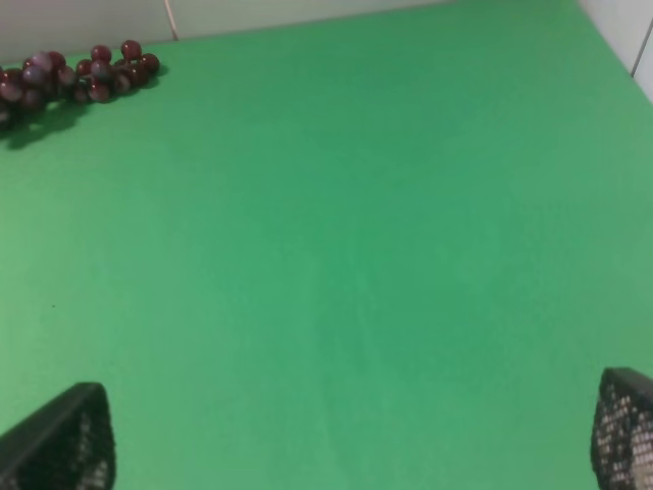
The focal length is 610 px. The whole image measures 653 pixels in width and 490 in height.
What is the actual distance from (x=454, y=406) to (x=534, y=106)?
29.0cm

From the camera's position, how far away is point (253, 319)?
1.320 feet

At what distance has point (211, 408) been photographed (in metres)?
0.36

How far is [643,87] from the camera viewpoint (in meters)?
0.53

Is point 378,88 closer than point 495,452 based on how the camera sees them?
No

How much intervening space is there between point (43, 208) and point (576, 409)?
0.40m

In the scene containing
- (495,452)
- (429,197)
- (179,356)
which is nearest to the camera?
(495,452)

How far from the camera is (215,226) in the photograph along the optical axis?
45.8 cm

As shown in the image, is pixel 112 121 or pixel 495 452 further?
pixel 112 121

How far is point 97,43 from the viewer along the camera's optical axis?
58.0 centimetres

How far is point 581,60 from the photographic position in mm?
560

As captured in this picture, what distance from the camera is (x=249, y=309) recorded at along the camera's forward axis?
16.04 inches

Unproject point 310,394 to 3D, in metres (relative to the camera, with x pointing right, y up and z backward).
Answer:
(-0.008, -0.086, -0.364)

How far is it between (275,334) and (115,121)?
26.6cm

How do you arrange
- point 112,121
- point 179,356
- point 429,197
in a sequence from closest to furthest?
point 179,356 < point 429,197 < point 112,121

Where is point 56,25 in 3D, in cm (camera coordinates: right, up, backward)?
(-24.1, 20.2, -56.1)

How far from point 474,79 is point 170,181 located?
0.926 ft

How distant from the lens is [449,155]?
1.614ft

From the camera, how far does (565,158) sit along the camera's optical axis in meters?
0.48

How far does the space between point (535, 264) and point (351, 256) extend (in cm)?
12.3

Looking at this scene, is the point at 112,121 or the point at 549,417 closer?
the point at 549,417

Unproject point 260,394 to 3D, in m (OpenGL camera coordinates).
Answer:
(-0.038, -0.087, -0.367)

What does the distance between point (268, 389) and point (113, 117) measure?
30.3 cm
